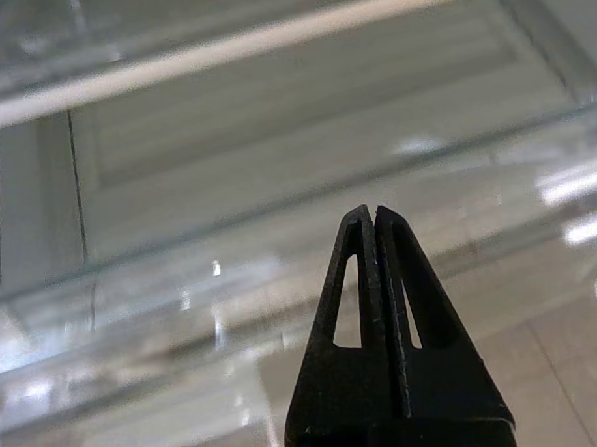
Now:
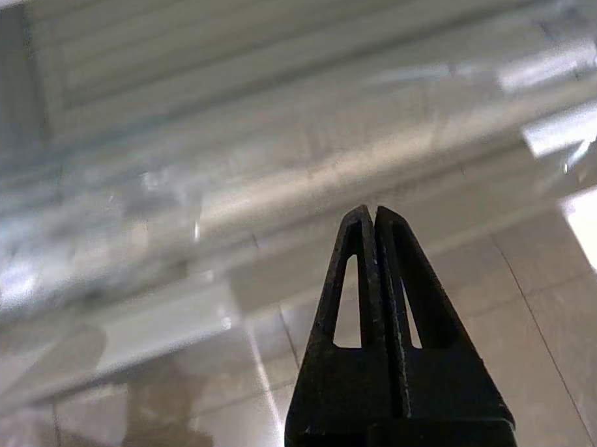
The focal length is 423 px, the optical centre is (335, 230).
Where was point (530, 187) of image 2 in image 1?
[572, 269]
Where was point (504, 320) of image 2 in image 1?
[532, 394]
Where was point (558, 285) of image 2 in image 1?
[588, 356]
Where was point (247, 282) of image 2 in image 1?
[272, 375]
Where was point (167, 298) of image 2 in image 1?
[185, 393]
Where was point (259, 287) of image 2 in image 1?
[284, 381]
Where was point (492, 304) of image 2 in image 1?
[519, 376]
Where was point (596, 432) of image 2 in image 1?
out of view
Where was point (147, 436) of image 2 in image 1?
out of view
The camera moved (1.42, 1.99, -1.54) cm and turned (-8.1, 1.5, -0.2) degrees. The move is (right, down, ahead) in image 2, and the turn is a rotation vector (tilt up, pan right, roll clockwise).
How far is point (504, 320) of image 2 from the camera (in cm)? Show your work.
Same point in image 1: (532, 394)
Lens distortion: small
Without the rotation = (532, 394) rotated by (8.1, -1.5, 0.2) degrees = (510, 328)
Disparity in y = 328 − 320 = 8 px, too small to triangulate
Depth by eye ≈ 106.4 cm
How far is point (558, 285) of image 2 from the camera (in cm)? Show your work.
Same point in image 1: (588, 356)
Lens distortion: small
Without the rotation = (588, 356) rotated by (8.1, -1.5, 0.2) degrees = (565, 293)
Disparity in y = 293 − 285 = 8 px, too small to triangulate
Depth by eye ≈ 108.7 cm
